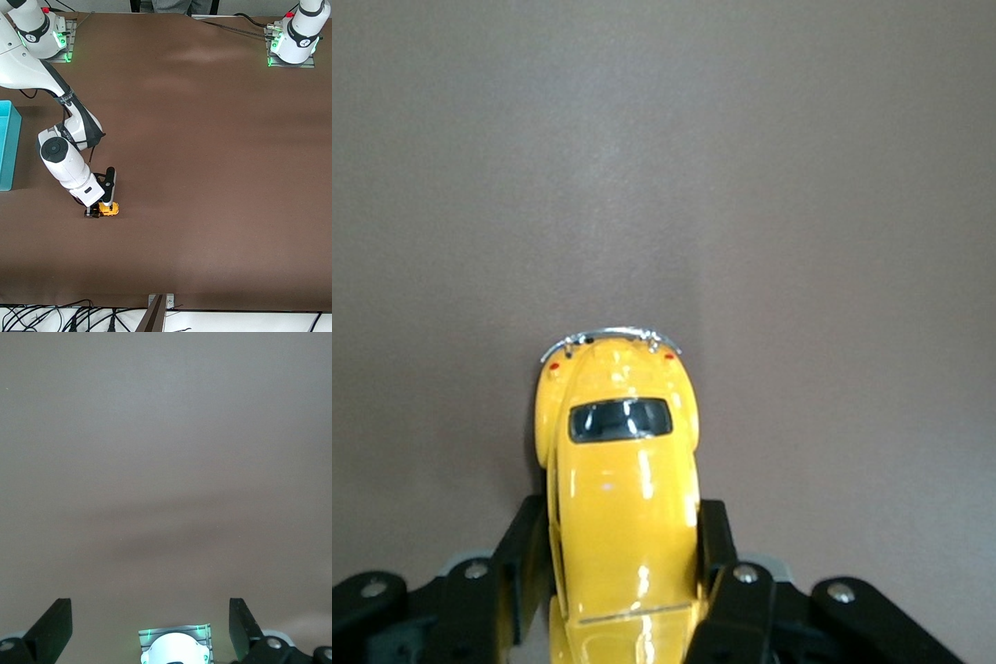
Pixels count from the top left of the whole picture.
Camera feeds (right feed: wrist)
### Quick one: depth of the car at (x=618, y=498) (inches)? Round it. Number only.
5

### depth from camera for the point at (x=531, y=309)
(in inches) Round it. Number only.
6

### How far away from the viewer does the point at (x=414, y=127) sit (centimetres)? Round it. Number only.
16

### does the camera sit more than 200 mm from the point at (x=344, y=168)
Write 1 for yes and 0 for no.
0

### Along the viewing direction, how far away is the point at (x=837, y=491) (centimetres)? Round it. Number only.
19

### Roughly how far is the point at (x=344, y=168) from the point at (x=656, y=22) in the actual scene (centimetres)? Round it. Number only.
11

